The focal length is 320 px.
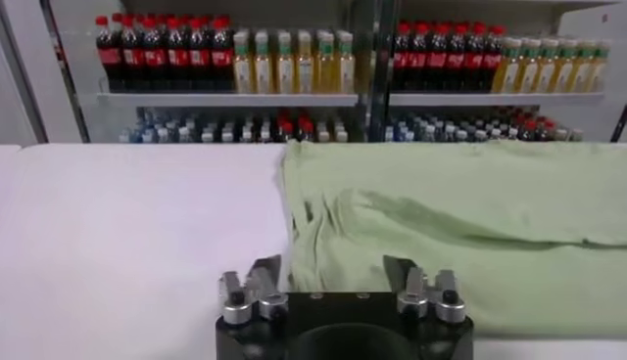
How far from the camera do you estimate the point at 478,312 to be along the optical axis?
0.715ft

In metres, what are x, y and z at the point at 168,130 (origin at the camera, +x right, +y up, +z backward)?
(-0.527, 0.199, -1.173)

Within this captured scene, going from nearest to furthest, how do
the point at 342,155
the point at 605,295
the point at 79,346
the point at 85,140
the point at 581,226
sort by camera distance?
the point at 79,346 → the point at 605,295 → the point at 581,226 → the point at 342,155 → the point at 85,140

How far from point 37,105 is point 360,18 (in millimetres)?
1659

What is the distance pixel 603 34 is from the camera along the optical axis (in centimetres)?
126.4

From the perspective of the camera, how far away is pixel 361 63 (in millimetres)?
1114

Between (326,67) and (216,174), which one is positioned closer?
(216,174)

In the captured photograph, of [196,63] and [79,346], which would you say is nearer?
[79,346]

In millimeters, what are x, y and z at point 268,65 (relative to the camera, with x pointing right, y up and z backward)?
(-154, 413, -1108)

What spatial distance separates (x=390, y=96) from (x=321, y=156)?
2.655 feet

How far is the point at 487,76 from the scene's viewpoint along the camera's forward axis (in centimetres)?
121.3

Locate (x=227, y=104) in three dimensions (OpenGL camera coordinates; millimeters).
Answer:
(-298, 281, -1120)

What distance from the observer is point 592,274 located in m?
0.254

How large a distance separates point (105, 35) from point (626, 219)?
1309mm

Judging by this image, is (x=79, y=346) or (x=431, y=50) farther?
(x=431, y=50)

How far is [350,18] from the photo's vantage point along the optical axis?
4.093 ft

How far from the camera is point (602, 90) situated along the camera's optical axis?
1254mm

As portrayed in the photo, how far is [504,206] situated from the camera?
33.9cm

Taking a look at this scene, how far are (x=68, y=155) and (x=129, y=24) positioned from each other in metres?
0.826

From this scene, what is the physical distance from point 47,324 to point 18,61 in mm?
1946

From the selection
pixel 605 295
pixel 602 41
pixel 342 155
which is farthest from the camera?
pixel 602 41

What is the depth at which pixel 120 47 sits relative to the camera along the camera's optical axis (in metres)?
1.038

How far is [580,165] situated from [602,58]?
44.92 inches
